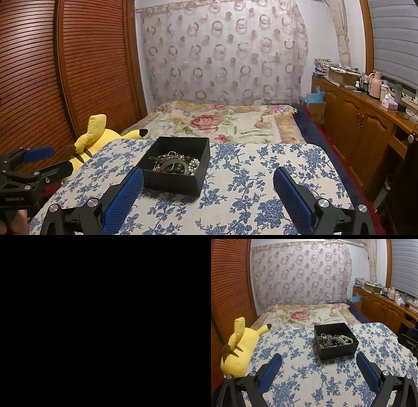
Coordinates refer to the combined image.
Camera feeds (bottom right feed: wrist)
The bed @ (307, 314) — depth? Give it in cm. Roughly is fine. 126 centimetres
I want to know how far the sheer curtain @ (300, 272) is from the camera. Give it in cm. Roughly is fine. 187 centimetres
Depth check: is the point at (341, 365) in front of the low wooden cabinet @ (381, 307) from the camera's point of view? yes
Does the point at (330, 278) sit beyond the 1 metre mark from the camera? yes
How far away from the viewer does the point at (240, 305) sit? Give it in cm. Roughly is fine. 82 centimetres
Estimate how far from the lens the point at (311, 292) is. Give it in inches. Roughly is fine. 84 inches
